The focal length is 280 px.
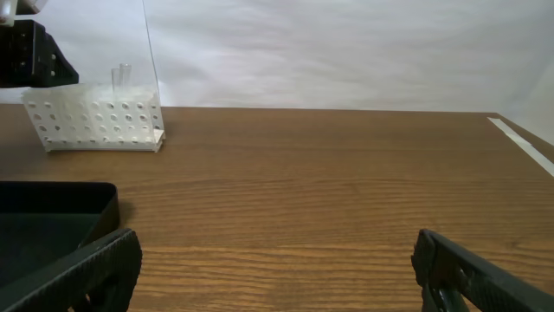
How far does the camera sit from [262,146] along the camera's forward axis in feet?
1.61

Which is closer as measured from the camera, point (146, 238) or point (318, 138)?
point (146, 238)

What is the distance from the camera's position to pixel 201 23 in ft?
1.75

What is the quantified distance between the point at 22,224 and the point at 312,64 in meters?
0.52

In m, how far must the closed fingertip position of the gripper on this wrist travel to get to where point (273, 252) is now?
0.22

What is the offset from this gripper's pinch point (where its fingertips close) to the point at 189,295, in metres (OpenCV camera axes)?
(-0.080, 0.096, 0.160)

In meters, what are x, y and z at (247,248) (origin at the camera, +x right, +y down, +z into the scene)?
(-0.031, 0.097, 0.308)

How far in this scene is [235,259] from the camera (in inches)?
11.63

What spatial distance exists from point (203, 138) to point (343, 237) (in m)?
0.30

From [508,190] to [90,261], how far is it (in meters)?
0.52

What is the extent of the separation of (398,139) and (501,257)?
0.882ft

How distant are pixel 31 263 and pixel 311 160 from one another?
1.195ft

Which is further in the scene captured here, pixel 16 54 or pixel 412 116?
pixel 412 116

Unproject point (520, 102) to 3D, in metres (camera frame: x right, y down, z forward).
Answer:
(0.570, -0.130, 0.654)

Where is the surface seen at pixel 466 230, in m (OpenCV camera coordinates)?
(0.232, 0.088, 0.343)

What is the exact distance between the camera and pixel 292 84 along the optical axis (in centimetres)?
60.5

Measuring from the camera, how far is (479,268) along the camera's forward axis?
2.75 inches

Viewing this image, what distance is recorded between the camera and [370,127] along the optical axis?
56.9 cm

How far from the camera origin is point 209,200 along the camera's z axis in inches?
14.57

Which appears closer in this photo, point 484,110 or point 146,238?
point 146,238

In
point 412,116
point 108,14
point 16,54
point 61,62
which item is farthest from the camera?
point 412,116

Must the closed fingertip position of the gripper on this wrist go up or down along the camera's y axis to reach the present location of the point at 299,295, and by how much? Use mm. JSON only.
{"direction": "down", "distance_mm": 97}

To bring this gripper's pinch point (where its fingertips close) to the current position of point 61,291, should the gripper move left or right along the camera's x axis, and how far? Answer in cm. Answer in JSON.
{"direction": "left", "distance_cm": 5.0}

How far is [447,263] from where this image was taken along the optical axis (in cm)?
7.9

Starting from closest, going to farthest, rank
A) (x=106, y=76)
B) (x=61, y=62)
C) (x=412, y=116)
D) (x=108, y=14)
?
(x=61, y=62)
(x=108, y=14)
(x=106, y=76)
(x=412, y=116)

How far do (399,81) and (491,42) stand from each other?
0.623ft

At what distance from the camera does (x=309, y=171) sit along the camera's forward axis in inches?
17.12
